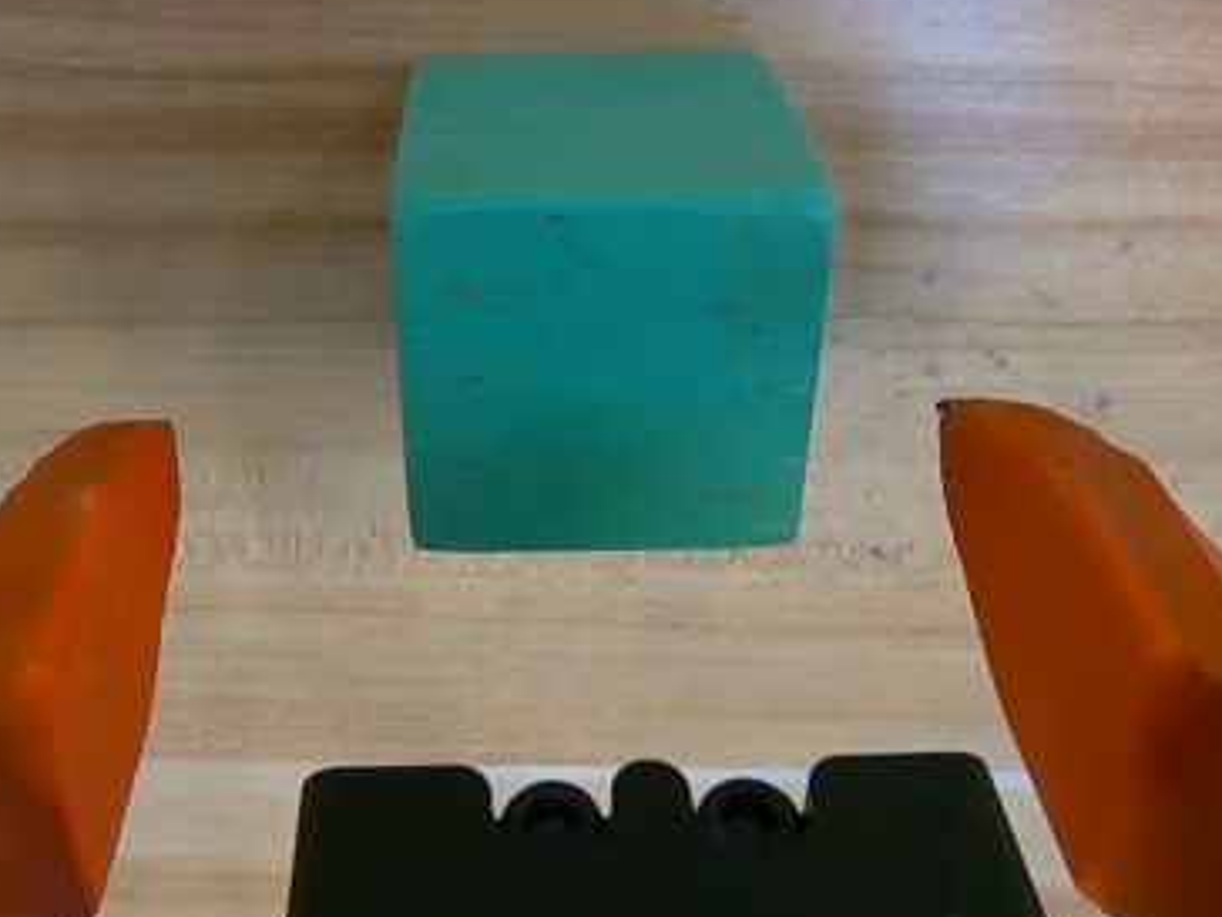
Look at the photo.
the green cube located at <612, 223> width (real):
39mm.
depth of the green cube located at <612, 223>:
117mm.
